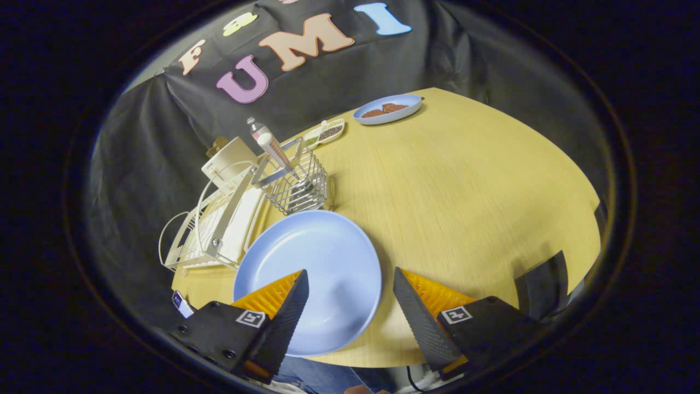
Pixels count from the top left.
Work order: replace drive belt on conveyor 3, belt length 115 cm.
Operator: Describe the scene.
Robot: A two-jawed gripper with orange and black fingers is held over a light wooden table, seen through a fisheye lens. On the table are dishes, a white rack, a wire basket and a bottle. Dark cloth hangs behind, decorated with colorful letters.
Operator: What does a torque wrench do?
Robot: It tightens a bolt or nut to a specific torque.
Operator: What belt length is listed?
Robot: 115 cm
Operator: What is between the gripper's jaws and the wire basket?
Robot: It is a large, round, light blue plate.
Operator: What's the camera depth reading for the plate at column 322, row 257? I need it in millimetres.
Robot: 197 millimetres
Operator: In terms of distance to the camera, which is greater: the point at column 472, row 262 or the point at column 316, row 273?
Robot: The point at column 316, row 273
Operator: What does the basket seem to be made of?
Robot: Metal wire
